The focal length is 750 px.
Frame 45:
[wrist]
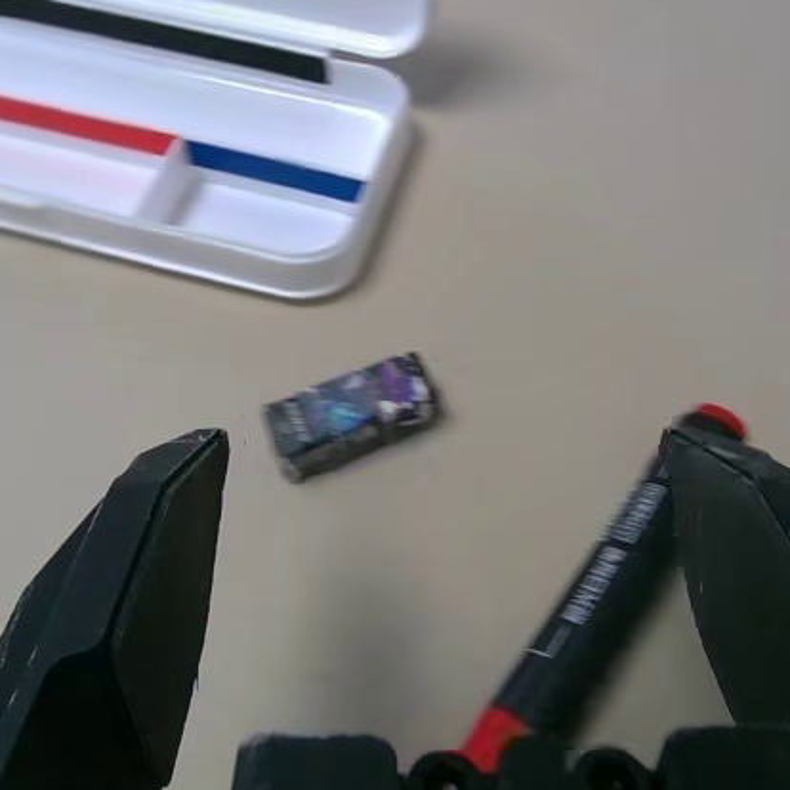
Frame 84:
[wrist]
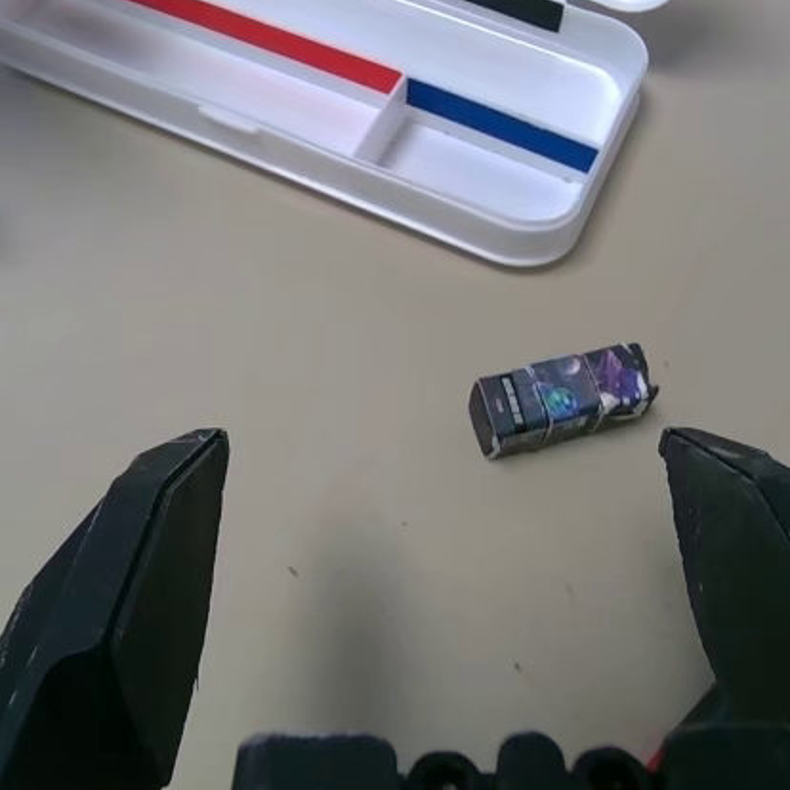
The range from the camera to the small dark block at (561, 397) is 17.5 centimeters.
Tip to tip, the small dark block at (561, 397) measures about 4.3 centimeters.
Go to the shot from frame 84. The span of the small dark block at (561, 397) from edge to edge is 1.9 centimeters.
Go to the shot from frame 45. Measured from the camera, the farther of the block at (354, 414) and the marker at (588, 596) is the block.
